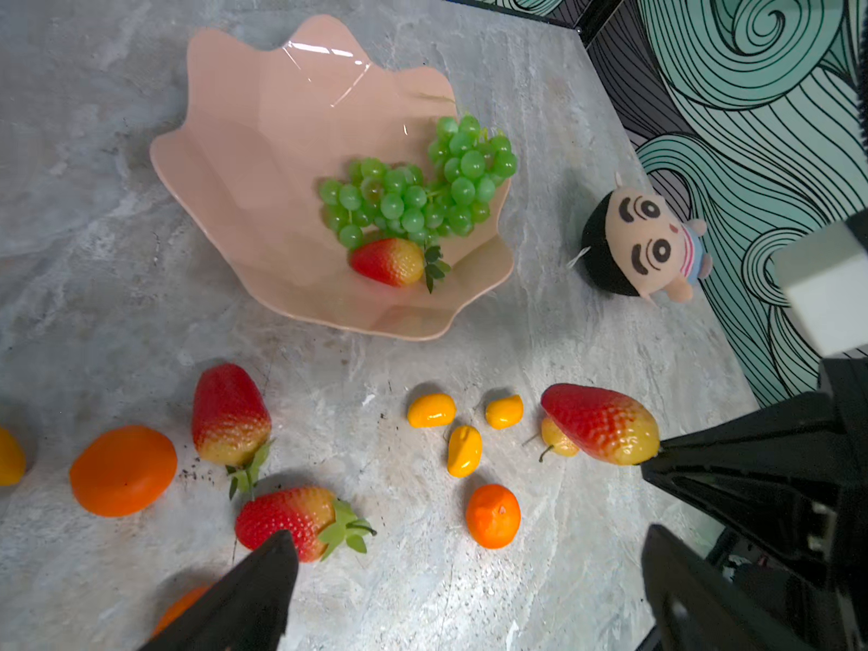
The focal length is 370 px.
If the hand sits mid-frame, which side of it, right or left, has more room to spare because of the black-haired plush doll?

left

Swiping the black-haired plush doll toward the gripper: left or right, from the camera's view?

left

